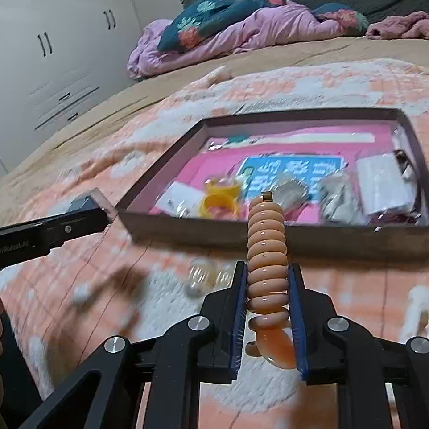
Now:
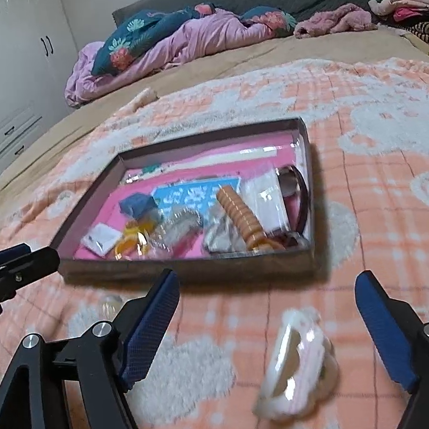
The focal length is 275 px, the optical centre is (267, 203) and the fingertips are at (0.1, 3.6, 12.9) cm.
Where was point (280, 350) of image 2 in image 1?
[410, 329]
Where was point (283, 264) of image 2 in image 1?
[409, 242]
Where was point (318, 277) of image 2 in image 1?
out of view
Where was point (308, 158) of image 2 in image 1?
[415, 147]
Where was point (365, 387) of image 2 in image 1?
out of view
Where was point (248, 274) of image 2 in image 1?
[367, 250]
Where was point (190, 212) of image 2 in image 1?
[295, 182]
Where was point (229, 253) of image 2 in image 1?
[350, 225]
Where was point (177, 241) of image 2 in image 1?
[283, 209]
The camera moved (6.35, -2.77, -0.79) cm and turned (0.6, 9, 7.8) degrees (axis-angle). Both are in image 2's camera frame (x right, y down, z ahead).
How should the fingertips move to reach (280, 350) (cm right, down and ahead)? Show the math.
Match in image 1: (410, 329)
Lens distortion: too large to triangulate
Depth: about 15.2 cm
Right of the camera: about 0.8 cm
Down from the camera: about 9.1 cm
Offset = (right, down, depth) - fingertips = (0.8, 9.1, 15.2) - (0.1, 3.6, 12.9) = (0.7, 5.5, 2.3) cm
Is that point where the fingertips would close? no
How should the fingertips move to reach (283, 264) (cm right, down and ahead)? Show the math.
Match in image 1: (409, 242)
Lens distortion: too large to triangulate
Depth: about 19.8 cm
Right of the camera = (x - centre x) * depth / focal length = (283 - 267) * 19.8 / 275 = 1.2 cm
Down from the camera = (y - centre y) * depth / focal length = (264 - 203) * 19.8 / 275 = 4.4 cm
Offset = (right, down, depth) - fingertips = (1.2, 4.4, 19.8) - (0.1, 3.6, 12.9) = (1.1, 0.8, 6.9) cm
Is that point where the fingertips would close? no
